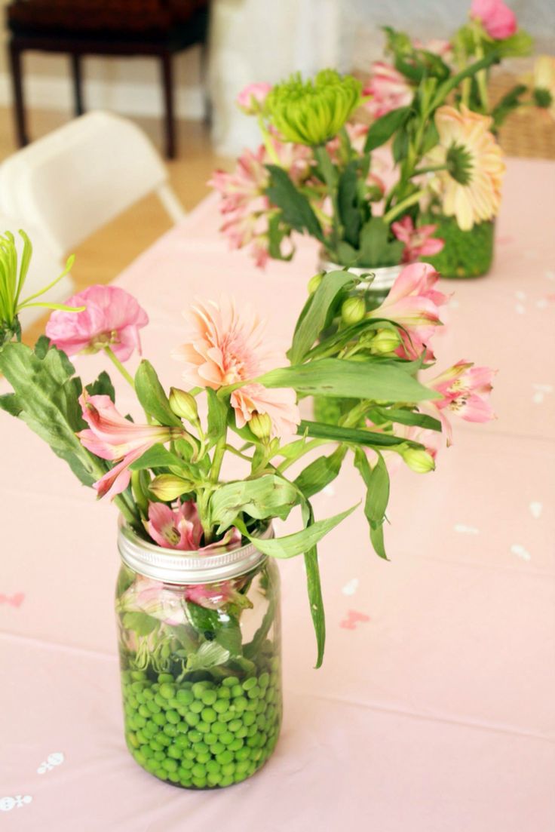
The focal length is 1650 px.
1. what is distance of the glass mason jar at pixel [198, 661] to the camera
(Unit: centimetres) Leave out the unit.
84.1
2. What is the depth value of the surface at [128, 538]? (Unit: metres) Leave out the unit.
0.839
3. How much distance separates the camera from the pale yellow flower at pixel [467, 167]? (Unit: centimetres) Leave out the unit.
126.8
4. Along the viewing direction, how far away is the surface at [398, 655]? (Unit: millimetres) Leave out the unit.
1017
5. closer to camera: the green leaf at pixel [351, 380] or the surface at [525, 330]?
green leaf at pixel [351, 380]
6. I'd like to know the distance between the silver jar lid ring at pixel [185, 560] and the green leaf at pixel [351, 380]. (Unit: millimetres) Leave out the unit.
129
